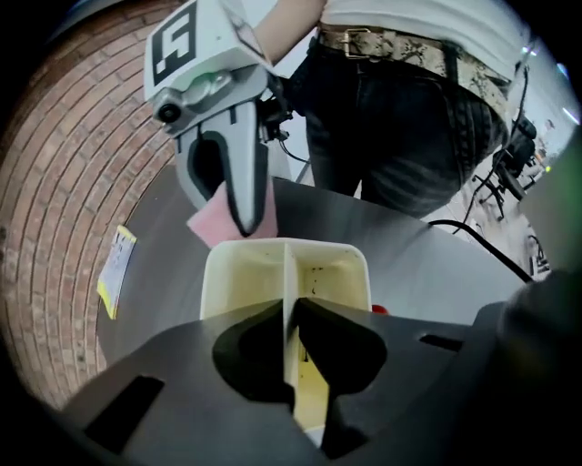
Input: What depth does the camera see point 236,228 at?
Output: Close to 10.4 centimetres.
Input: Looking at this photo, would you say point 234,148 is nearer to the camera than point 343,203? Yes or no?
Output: yes
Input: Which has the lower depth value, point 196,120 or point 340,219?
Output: Point 196,120 is nearer the lens.
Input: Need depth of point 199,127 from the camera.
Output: Estimated at 8.4 centimetres.
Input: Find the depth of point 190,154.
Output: Looks like 9.2 centimetres.
